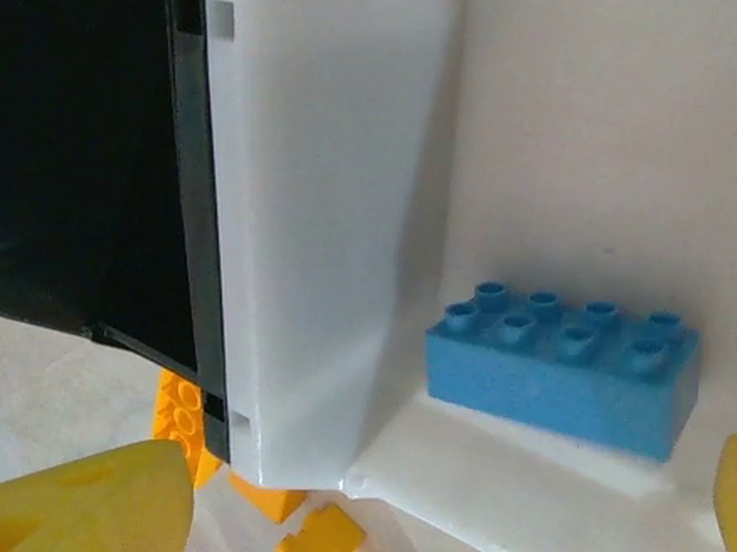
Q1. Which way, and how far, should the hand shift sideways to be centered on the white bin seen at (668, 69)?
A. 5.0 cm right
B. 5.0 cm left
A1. A

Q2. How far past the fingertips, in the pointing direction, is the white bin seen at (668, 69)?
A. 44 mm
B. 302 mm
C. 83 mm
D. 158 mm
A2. C

